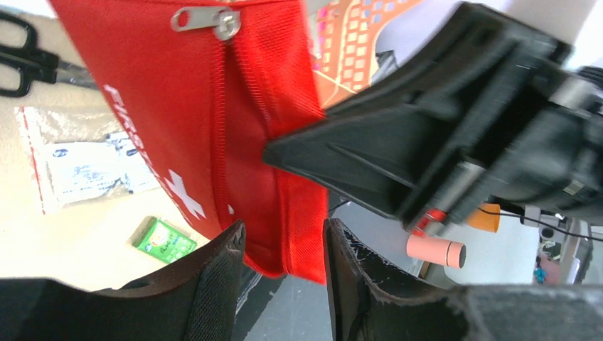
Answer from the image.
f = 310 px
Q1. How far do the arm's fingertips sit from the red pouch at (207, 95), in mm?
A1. about 70 mm

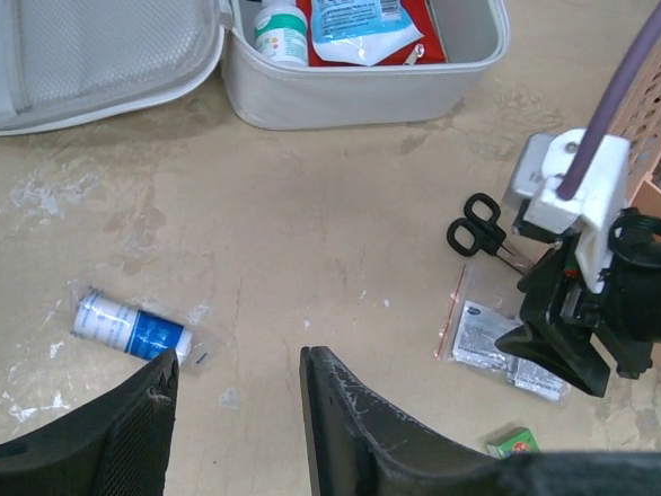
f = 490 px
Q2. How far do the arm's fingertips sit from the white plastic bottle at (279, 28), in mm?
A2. about 326 mm

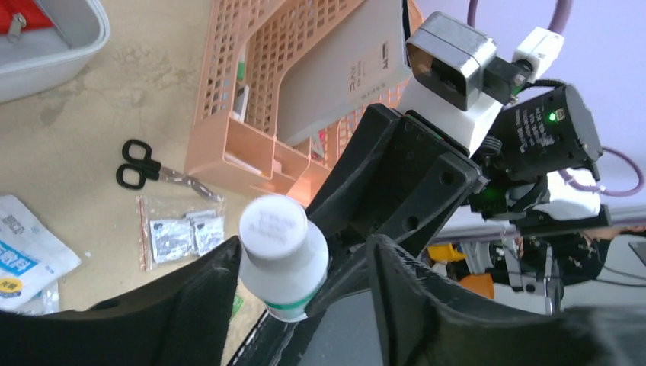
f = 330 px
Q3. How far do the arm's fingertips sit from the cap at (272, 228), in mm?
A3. about 23 mm

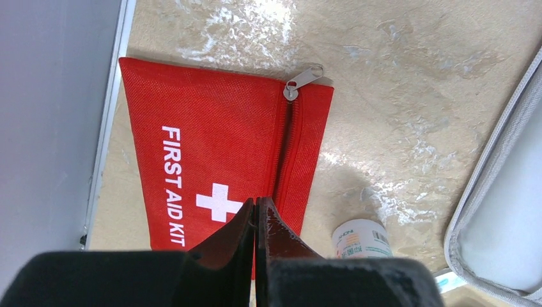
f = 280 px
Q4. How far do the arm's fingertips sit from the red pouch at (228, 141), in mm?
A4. about 64 mm

